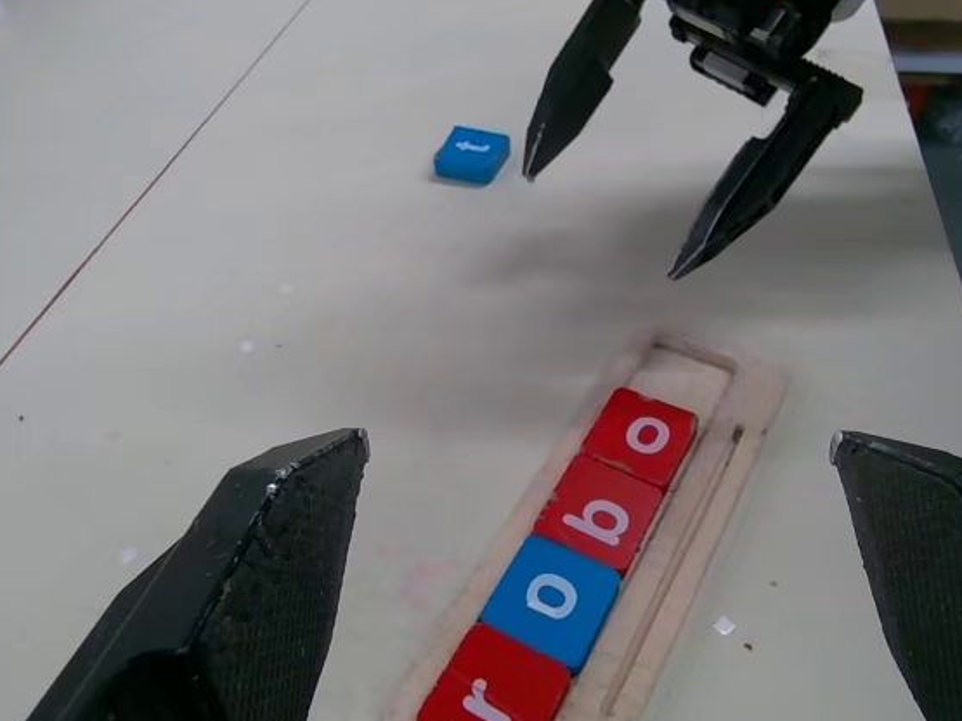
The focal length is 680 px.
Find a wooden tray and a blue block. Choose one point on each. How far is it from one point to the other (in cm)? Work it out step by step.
Wooden tray: at (734, 416), depth ≈ 22.9 cm
Blue block: at (472, 151), depth ≈ 31.8 cm
Gap in the image plane ≈ 15.7 cm
Depth gap = 31.8 − 22.9 = 8.9 cm
Distance = √(gap in the image plane² + depth gap²) = √(15.7² + 8.9²) = 18.0 cm
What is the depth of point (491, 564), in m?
0.197
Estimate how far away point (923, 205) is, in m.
0.294
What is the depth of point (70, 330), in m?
0.260
